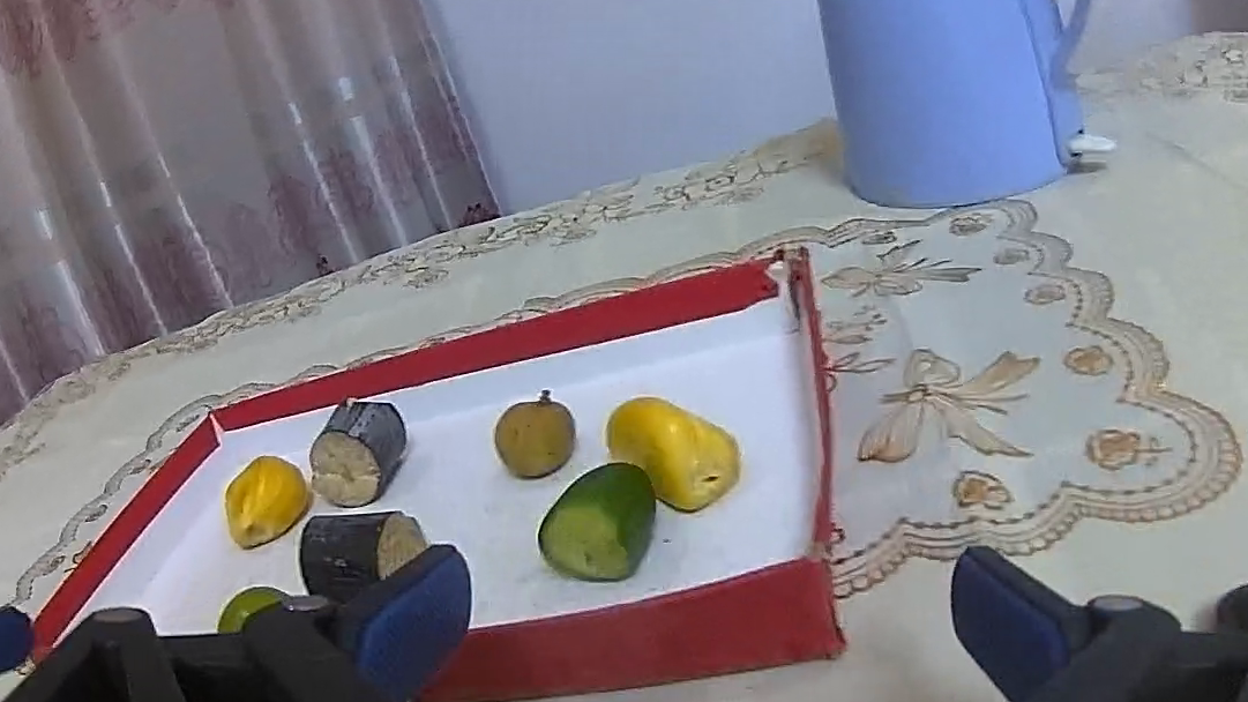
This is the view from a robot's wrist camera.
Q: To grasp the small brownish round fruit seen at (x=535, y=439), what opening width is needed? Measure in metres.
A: 0.032 m.
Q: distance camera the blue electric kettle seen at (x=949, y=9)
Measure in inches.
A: 16.8 in.
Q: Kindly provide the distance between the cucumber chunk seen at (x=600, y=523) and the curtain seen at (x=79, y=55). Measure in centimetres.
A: 114.4 cm.
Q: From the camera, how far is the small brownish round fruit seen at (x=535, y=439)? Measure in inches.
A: 12.5 in.
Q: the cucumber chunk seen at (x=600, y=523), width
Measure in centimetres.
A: 3.3 cm.
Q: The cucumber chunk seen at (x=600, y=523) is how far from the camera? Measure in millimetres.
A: 244 mm.
